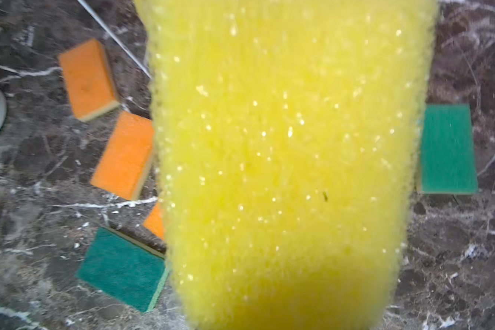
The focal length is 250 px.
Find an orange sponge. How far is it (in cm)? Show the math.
Pixel: (120, 175)
Endpoints: (107, 146), (150, 165)
Apparent span = √((150 - 107)² + (165 - 146)²) = 47 px
Physical span ≈ 7.5 cm
Depth = focal length × physical span / apparent span = 250 × 7.5 / 47 = 39.9 cm
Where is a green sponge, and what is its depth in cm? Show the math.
Pixel: (123, 266)
Endpoints: (88, 250), (162, 287)
Apparent span = √((162 - 88)² + (287 - 250)²) = 83 px
Physical span ≈ 12.1 cm
Depth = focal length × physical span / apparent span = 250 × 12.1 / 83 = 36.4 cm
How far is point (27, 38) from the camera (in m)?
0.453
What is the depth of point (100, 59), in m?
0.409
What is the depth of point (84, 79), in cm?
40.4
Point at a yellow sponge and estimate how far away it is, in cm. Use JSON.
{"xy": [290, 58], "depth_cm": 5.4}
